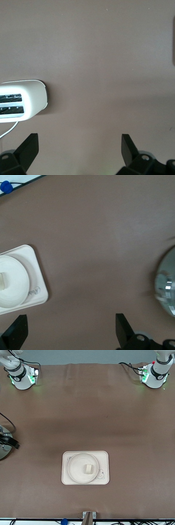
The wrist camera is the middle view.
**Depth of pixel (46, 220) from the viewer?
a) 0.344 metres
b) 1.101 metres
c) 0.747 metres
d) 0.506 metres**
d) 0.506 metres

**0.3 metres: is pixel (3, 220) farther than that from the camera?
a) Yes
b) No**
a) Yes

**Depth of pixel (26, 279) from the viewer?
a) 0.325 metres
b) 0.532 metres**
b) 0.532 metres

**How far away does pixel (37, 318) sit from the point where this was shot?
a) 0.548 metres
b) 0.319 metres**
a) 0.548 metres

**Let me check the distance from pixel (110, 255) to pixel (46, 220).
a) 0.246 metres
b) 0.105 metres
c) 0.161 metres
d) 0.378 metres**
a) 0.246 metres

